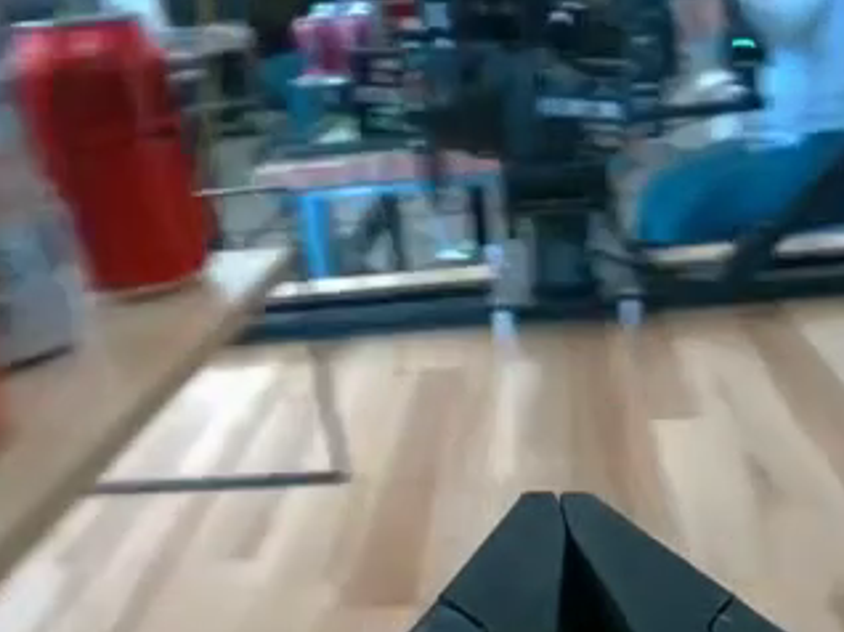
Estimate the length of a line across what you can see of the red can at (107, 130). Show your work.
True span ≈ 11.8 cm
Opposite edges: (75, 19), (153, 290)
Span in pixels = sqrt((153 - 75)^2 + (290 - 19)^2) = 282 px
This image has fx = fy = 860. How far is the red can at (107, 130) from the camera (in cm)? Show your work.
Depth = focal length * true span / span in pixels = 860 * 11.8 / 282 = 36.0 cm
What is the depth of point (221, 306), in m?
0.384
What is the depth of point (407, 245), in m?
2.881
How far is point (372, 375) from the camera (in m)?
0.677
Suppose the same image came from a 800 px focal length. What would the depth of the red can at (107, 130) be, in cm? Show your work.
Depth = focal length * true span / span in pixels = 800 * 11.8 / 282 = 33.5 cm
